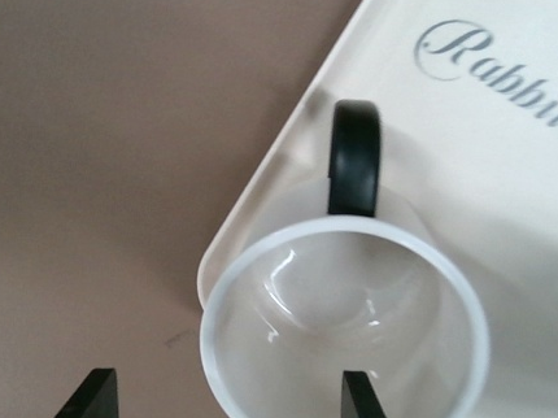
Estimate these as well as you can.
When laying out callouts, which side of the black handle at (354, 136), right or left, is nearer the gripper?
Left.

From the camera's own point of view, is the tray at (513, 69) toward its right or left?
Right.

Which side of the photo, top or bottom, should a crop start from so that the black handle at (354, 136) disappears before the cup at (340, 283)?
Top.

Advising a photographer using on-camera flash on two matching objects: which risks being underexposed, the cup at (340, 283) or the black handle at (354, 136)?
The cup.

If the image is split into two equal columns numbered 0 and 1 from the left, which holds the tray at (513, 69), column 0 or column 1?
Column 1.

